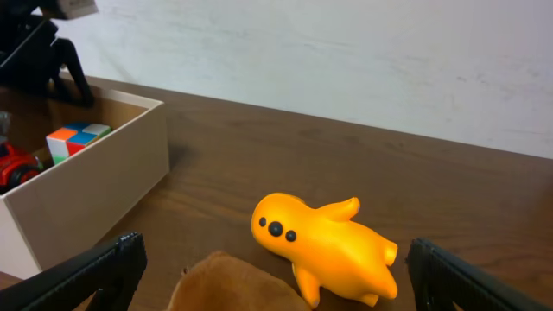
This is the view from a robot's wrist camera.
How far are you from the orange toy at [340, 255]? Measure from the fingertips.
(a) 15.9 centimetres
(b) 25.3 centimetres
a
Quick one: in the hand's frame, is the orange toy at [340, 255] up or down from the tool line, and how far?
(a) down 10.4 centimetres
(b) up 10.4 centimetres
a
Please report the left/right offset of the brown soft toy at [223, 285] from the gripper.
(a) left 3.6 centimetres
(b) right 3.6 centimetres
a
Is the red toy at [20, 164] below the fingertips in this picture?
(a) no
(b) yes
a
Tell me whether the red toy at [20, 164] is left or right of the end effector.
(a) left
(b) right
a
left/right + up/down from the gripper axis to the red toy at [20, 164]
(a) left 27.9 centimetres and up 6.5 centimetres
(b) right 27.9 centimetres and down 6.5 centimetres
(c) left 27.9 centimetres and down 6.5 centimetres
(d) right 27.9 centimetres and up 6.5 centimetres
c
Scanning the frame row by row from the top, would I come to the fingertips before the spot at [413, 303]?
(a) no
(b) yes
b
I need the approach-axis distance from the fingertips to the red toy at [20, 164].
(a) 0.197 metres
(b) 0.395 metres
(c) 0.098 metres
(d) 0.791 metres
a
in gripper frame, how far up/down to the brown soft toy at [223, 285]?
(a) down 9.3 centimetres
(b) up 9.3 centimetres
a
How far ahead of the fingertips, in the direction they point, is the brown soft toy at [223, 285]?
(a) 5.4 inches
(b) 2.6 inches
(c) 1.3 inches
b
